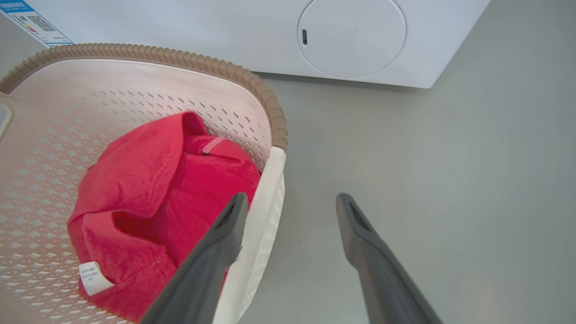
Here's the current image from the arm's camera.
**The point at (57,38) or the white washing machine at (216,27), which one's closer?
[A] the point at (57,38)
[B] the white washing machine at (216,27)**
B

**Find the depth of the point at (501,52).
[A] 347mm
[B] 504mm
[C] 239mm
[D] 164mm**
A

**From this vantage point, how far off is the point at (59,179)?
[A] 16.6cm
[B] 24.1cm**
B

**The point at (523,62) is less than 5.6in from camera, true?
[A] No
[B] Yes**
A

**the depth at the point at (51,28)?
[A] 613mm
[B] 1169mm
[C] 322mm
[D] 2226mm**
C

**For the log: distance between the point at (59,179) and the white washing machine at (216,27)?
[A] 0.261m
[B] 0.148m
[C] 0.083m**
A

